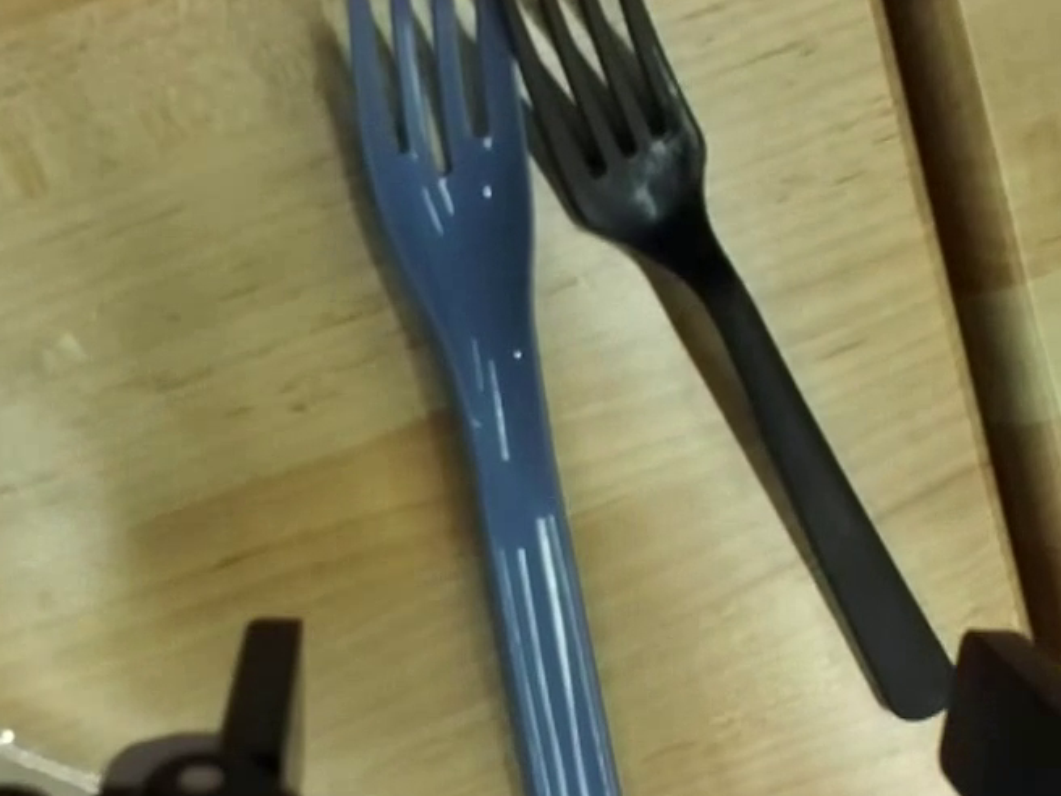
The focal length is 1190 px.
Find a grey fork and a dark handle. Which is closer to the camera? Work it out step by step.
Grey fork: at (453, 198), depth ≈ 18.8 cm
Dark handle: at (891, 635), depth ≈ 21.9 cm
Depths: 18.8 < 21.9
Closer: grey fork
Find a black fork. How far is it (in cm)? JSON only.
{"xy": [618, 130], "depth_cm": 19.5}
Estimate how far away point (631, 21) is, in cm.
19.0
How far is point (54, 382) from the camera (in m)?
0.19
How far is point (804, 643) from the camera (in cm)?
22.1
